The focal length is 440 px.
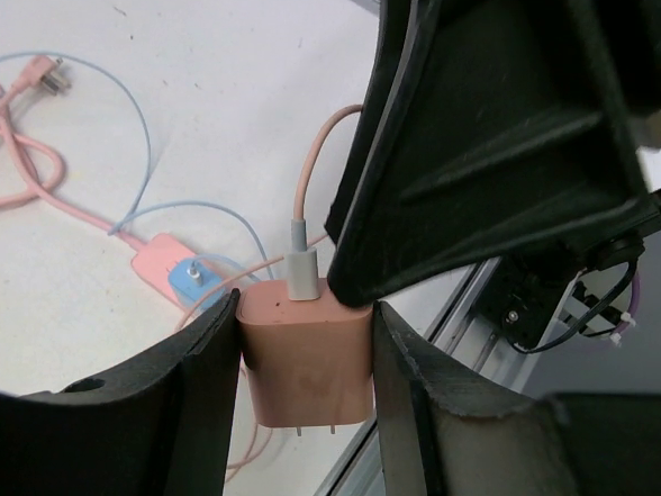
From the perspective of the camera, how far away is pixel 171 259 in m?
0.383

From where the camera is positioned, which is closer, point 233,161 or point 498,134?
point 498,134

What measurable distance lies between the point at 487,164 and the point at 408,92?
2.5 cm

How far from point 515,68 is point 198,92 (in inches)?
18.75

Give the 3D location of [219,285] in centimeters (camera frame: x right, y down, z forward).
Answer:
(-8.5, 2.9, 33.6)

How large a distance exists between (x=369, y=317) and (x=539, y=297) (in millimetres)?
363

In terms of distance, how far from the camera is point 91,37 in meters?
0.526

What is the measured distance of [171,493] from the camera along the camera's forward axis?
0.246 ft

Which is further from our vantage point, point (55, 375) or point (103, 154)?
point (103, 154)

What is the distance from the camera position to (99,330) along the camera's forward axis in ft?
1.232

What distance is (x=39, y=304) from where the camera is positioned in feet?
1.241

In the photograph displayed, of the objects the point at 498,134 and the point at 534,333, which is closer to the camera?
the point at 498,134

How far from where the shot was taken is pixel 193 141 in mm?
479

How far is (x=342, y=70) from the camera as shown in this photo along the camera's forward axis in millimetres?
559

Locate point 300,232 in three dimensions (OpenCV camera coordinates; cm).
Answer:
(-0.9, -0.5, 13.3)

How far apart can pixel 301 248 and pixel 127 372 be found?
0.210 ft

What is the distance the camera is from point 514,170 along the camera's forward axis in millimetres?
108
